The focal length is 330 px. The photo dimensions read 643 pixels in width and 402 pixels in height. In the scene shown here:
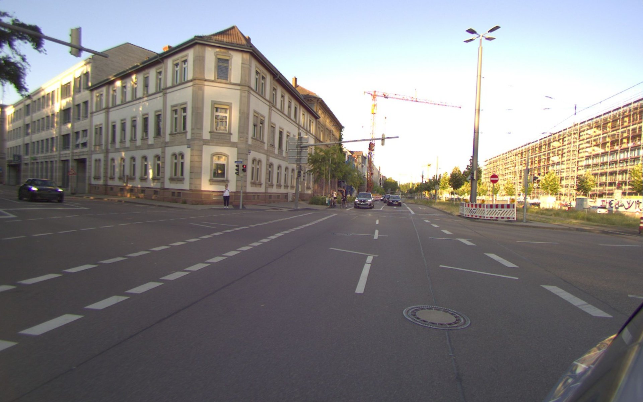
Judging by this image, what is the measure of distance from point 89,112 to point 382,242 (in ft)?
143

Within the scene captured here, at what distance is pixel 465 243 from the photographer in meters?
9.97

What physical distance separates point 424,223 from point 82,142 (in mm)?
43912

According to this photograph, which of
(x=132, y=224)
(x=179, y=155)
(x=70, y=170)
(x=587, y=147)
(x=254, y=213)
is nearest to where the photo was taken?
(x=132, y=224)

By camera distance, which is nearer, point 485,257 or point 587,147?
point 485,257

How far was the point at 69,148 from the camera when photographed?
44070 millimetres

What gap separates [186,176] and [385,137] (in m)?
15.9

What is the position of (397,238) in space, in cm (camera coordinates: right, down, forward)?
(263, 129, 1092)

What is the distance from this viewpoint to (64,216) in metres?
13.4

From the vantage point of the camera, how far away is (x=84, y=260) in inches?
257

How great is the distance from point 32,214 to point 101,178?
27.6m

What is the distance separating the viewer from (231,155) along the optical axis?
1038 inches

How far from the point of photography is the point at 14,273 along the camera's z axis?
5.53 metres

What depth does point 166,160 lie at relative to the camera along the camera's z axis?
1117 inches

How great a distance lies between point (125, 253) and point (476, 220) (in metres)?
18.3

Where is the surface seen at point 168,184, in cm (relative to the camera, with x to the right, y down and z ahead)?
(-1257, -108, 2811)

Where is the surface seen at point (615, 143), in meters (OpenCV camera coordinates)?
(68.94, -11.88, 76.81)

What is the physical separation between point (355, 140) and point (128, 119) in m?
23.7

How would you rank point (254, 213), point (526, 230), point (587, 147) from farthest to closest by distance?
point (587, 147), point (254, 213), point (526, 230)

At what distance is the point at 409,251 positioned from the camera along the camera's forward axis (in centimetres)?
838

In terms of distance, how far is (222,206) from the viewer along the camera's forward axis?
82.3 feet

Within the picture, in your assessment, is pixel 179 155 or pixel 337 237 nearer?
pixel 337 237

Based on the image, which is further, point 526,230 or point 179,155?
point 179,155
